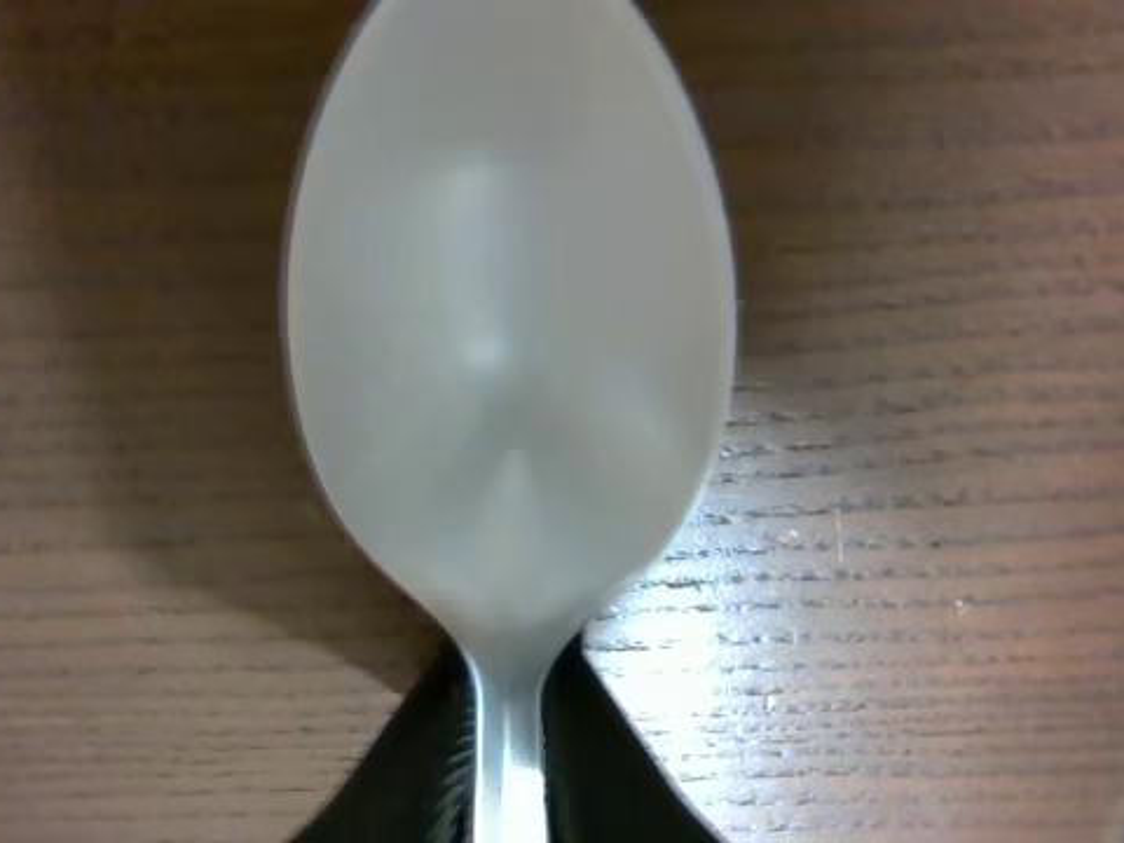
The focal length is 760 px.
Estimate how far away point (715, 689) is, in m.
0.10
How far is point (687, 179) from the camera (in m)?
0.06
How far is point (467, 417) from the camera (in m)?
0.07
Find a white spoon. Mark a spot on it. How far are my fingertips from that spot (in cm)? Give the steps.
Where the fingertips would meet: pixel (491, 693), depth ≈ 9.5 cm
White spoon: pixel (511, 261), depth ≈ 6.3 cm
Ahead = object depth − fingertip depth = 6.3 − 9.5 = -3.2 cm
Right of the fingertips ≈ 0.2 cm
Down from the fingertips ≈ -4.7 cm
Total distance = √(ahead² + right² + down²) = √((-3.2)² + 0.2² + (-4.7)²) = 5.7 cm
